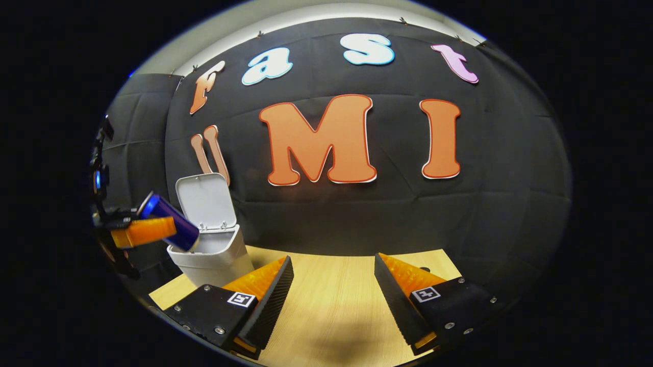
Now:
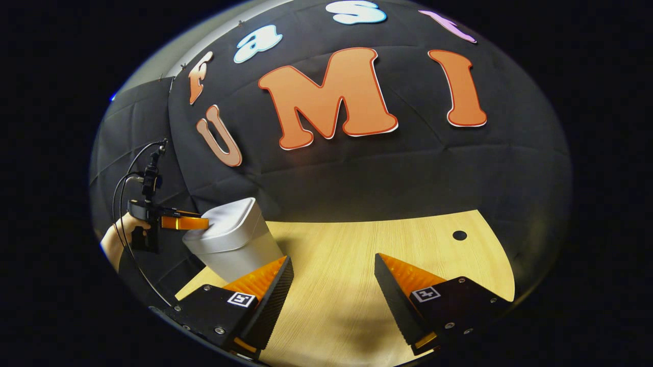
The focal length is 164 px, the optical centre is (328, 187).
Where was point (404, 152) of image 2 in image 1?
[379, 199]
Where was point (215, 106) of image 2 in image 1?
[215, 127]
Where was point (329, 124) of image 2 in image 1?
[316, 168]
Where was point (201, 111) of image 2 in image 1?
[199, 126]
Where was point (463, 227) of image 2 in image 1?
[428, 263]
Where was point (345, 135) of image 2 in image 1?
[328, 181]
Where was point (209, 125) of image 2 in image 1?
[204, 143]
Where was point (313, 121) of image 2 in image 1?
[302, 163]
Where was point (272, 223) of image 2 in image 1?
[250, 247]
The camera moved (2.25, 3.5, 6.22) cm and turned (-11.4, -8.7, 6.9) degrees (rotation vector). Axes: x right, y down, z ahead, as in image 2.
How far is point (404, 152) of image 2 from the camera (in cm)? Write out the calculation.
Match in image 1: (379, 199)
Lens distortion: too large to triangulate
Depth by eye ~ 45.3 cm
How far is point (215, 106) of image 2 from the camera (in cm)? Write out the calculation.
Match in image 1: (215, 127)
Lens distortion: too large to triangulate
Depth by eye ~ 46.8 cm
